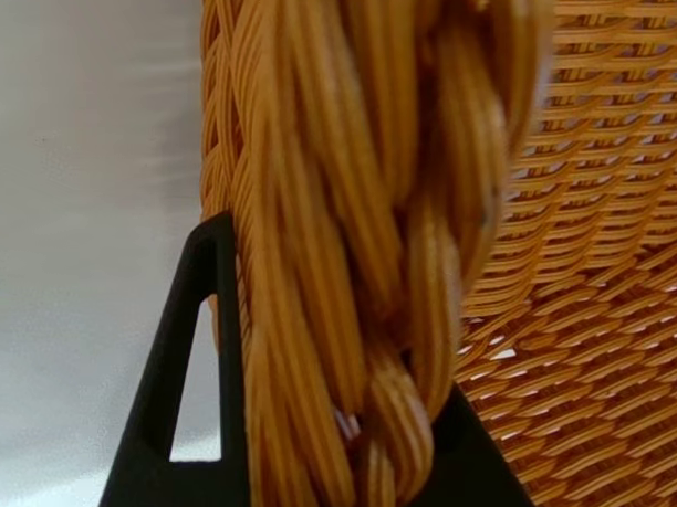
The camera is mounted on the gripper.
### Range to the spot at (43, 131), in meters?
0.145 m

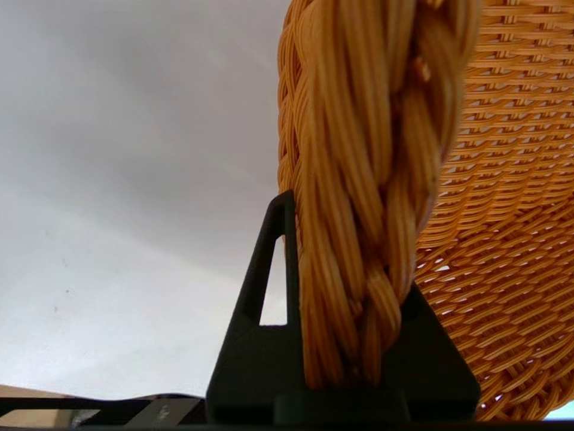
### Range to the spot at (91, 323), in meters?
0.258 m

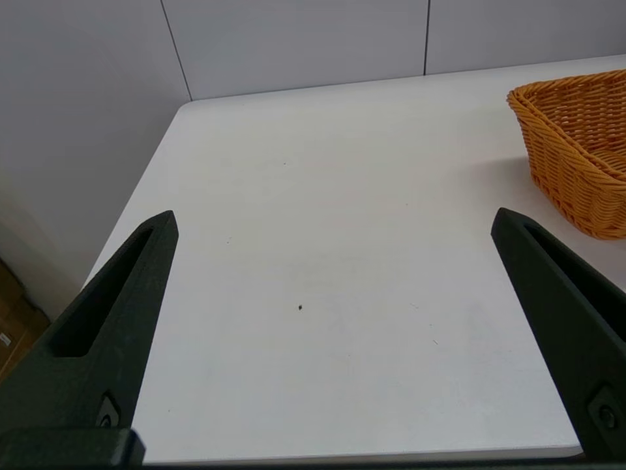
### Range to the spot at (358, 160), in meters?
0.526 m

